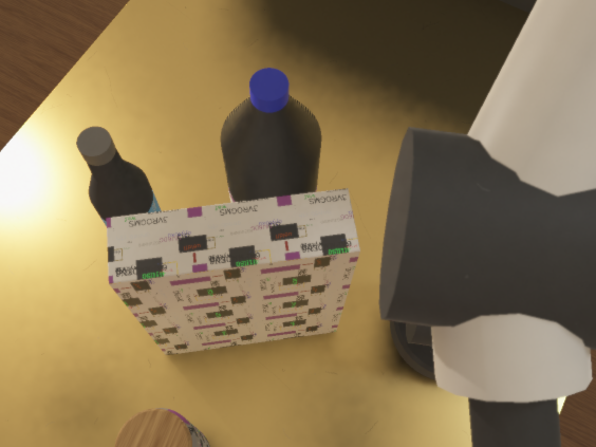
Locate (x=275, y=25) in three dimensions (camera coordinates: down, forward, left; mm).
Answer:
(-273, 908, 31)

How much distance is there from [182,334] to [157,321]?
5.9cm

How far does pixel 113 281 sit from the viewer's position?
490 millimetres

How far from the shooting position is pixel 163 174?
814 millimetres

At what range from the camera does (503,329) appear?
0.959 ft

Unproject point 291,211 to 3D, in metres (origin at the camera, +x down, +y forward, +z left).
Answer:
(-0.009, 0.515, 0.005)

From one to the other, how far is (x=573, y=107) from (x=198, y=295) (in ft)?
1.157

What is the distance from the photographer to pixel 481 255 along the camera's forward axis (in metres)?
0.279

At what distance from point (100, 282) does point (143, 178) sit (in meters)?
0.175

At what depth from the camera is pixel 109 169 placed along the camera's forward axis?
1.933ft

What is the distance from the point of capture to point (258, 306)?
1.982ft

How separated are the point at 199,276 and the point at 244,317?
0.138 metres

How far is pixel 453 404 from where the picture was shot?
0.712 meters

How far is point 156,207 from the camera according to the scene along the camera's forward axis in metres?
0.694

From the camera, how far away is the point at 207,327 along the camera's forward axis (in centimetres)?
64.3

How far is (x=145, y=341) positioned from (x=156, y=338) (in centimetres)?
8.4

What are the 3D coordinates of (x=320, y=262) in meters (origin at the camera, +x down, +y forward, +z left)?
(0.031, 0.516, -0.018)

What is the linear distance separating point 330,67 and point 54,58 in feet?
3.804

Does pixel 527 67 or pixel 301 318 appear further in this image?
pixel 301 318
